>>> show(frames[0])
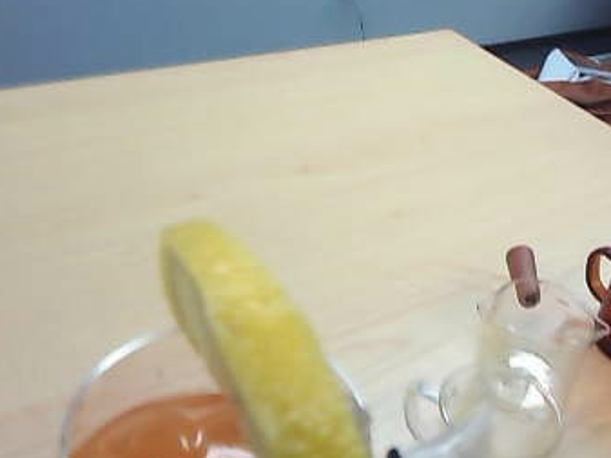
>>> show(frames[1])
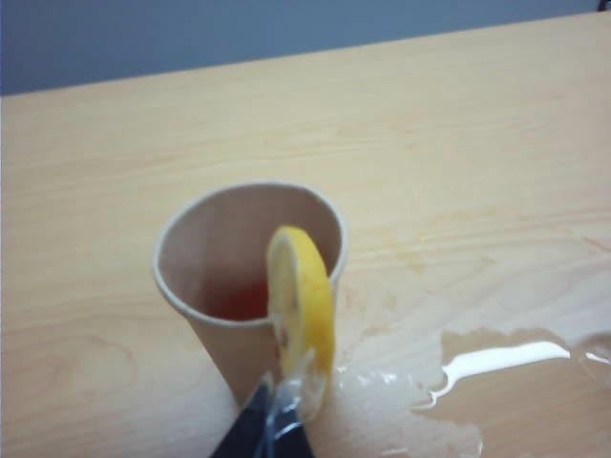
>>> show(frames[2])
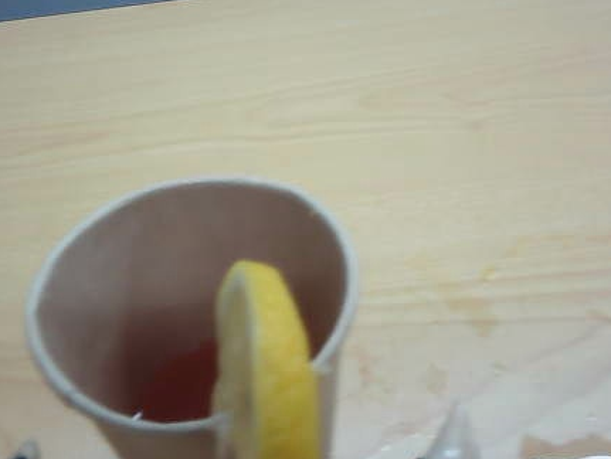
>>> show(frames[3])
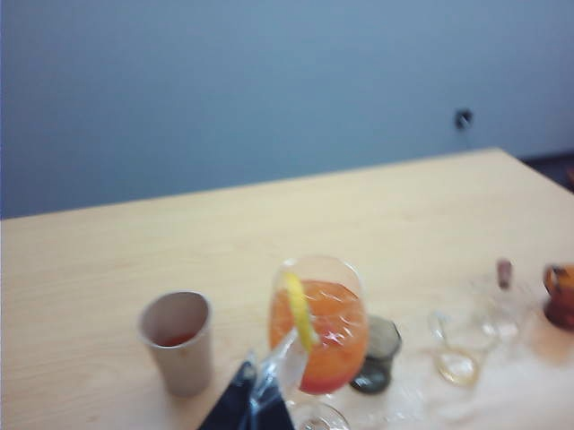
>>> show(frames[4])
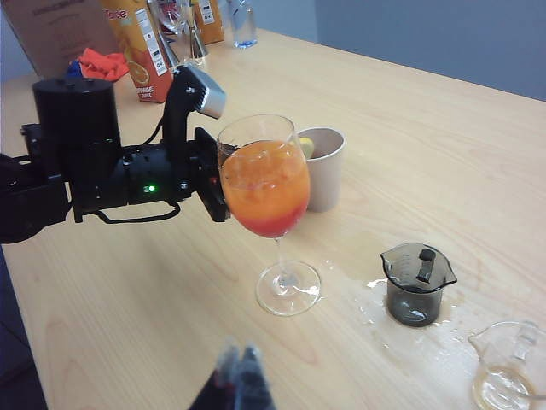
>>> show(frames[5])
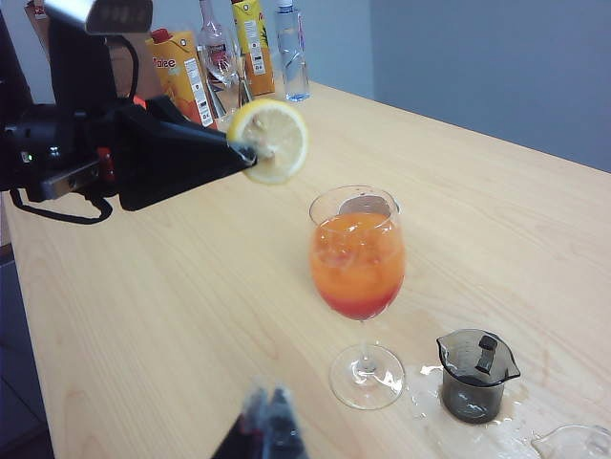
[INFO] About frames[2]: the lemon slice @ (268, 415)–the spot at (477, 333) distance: 170mm.
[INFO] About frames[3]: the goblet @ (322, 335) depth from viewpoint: 280mm.
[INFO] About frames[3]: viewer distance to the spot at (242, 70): 1679mm.
